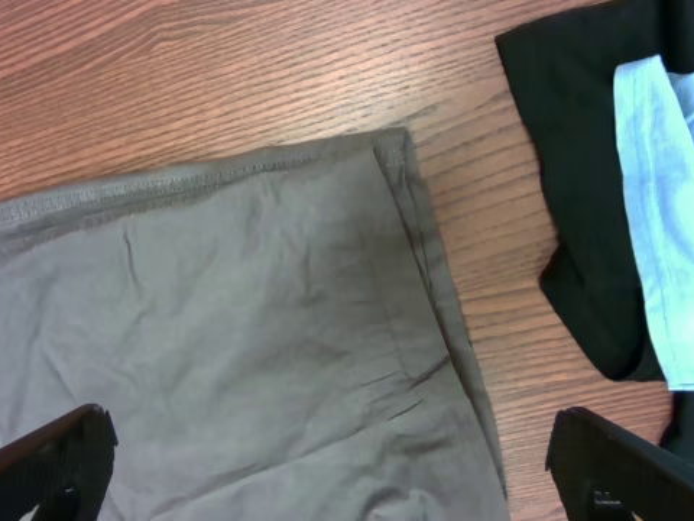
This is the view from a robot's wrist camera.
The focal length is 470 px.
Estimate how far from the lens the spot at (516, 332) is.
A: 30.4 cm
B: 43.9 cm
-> A
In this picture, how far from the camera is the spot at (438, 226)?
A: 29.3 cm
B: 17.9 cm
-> A
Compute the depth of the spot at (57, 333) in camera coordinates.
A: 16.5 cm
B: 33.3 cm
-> B
